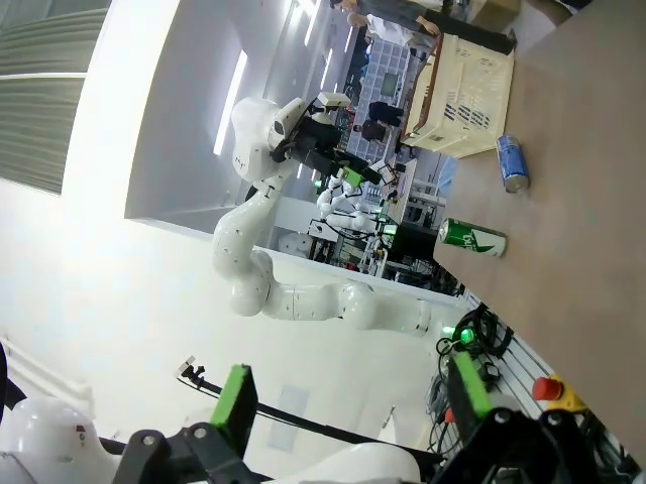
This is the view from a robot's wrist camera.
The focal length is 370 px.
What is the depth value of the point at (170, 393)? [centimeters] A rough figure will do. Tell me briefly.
From the viewpoint of this photo, the point at (170, 393) is 212 cm away.
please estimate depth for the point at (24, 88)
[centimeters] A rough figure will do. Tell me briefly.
The depth of the point at (24, 88) is 309 cm.
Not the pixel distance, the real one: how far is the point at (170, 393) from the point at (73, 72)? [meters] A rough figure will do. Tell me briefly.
The Euclidean distance from the point at (170, 393) to the point at (73, 72) measures 3.48 m.
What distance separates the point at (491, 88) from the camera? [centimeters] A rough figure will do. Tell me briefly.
The z-distance from the camera to the point at (491, 88) is 74 cm.
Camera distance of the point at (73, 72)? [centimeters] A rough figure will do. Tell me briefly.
The distance from the camera to the point at (73, 72) is 303 cm.
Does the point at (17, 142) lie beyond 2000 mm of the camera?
Yes.
